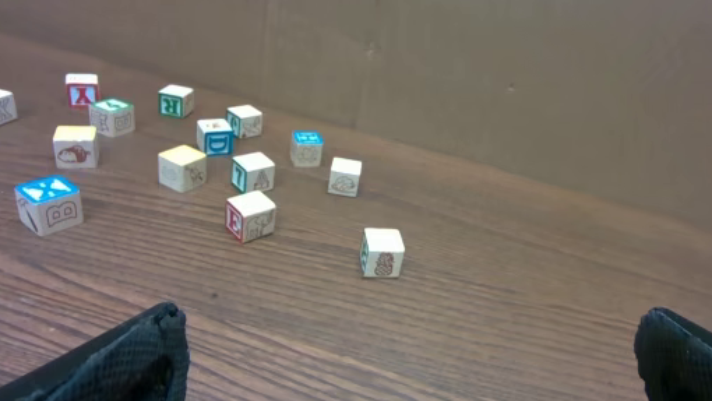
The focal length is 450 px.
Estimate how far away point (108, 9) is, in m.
0.659
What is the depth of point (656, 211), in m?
0.618
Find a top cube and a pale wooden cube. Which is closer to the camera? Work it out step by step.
Top cube: pixel (176, 95), depth ≈ 54.0 cm
Pale wooden cube: pixel (49, 196), depth ≈ 33.2 cm
Compare the depths: 33.2 < 54.0
Answer: pale wooden cube
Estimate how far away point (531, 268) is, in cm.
43.7
